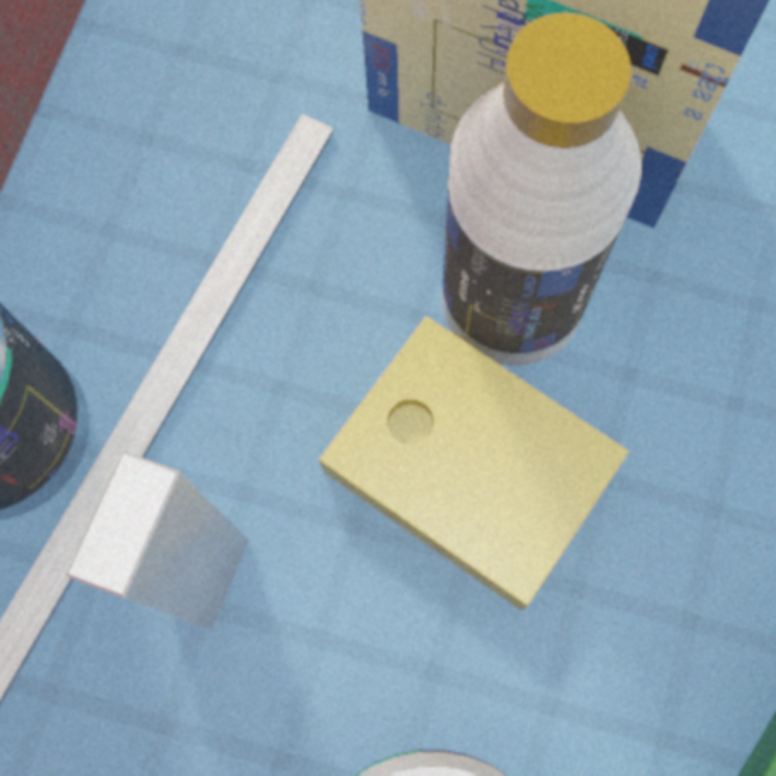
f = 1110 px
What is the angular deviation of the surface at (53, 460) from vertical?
0 deg

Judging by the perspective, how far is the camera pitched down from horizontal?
74 deg

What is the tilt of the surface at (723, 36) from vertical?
0 deg

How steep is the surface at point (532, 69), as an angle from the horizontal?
0 deg

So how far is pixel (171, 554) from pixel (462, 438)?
11.9 cm

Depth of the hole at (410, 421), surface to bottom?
0.9 cm

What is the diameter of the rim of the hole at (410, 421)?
1.6 cm

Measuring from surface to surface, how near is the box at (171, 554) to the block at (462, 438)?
3.5 cm

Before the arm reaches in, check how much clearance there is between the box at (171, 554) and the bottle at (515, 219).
10.4 cm

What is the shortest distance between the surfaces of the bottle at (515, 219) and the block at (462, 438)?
0.4 cm

